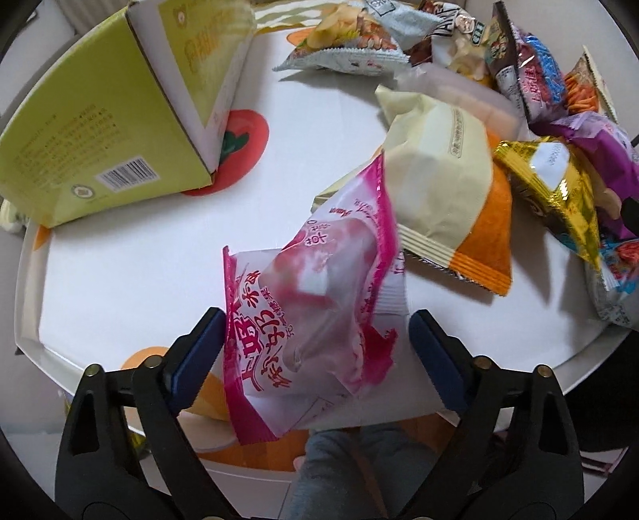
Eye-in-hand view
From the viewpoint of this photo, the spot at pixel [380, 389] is four inches away.
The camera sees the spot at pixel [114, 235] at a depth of five inches.
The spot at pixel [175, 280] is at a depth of four inches.
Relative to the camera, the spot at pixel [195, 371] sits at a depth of three inches.
